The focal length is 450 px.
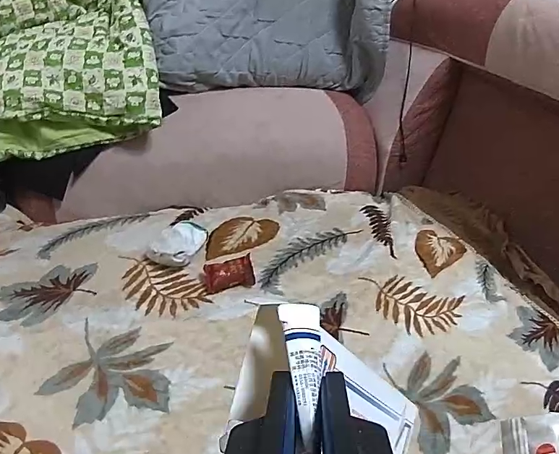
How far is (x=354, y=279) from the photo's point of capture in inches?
26.24

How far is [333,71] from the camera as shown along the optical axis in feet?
3.363

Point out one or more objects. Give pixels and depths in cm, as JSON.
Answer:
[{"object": "grey cushion", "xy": [254, 4], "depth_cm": 88.9}, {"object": "white box", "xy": [369, 395], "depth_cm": 13.4}, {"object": "white tube", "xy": [303, 358], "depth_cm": 11.4}, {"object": "leaf-patterned blanket", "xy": [21, 337], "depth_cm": 47.6}, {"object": "small red wrapper", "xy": [228, 270], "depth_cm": 66.3}, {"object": "green checked quilt", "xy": [50, 71], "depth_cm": 70.0}]

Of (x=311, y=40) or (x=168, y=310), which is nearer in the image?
(x=168, y=310)

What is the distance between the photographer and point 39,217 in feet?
2.509

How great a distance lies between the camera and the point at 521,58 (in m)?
0.745

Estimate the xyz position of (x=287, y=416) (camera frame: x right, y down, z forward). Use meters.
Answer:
(0.001, 0.043, 0.095)

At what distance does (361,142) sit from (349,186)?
0.109m

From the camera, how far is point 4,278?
58.0 centimetres

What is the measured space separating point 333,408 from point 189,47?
2.870 feet

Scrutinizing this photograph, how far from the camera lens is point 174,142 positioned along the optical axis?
2.757 feet

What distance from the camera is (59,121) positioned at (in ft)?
2.369

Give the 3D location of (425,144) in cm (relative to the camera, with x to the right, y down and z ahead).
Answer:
(35.5, -20.9, 104.3)

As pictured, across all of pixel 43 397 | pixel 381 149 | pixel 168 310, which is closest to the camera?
pixel 43 397

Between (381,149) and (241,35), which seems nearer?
(241,35)

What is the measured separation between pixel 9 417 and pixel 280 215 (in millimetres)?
597

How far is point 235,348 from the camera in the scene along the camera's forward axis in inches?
20.52

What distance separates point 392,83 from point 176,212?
0.602 metres
